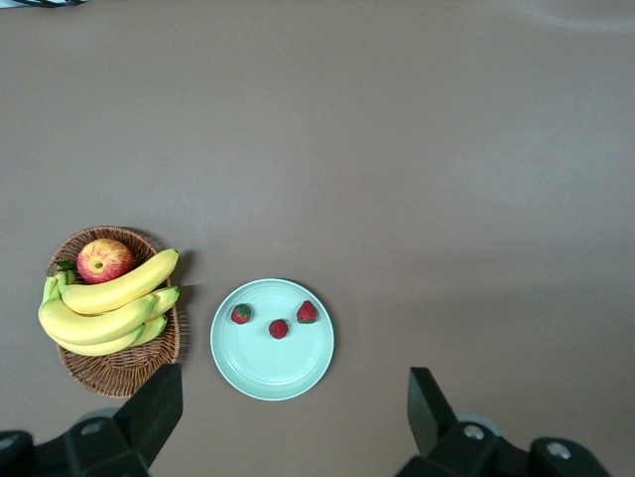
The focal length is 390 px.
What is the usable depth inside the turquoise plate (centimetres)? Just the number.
1.4
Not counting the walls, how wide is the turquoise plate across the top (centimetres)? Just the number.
18.8
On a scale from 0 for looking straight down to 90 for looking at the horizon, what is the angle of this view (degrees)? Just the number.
3
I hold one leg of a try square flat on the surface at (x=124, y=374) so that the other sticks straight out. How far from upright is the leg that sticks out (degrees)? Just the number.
24
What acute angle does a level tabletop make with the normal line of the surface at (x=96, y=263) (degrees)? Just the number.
78
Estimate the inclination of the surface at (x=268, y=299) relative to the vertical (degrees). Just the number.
87
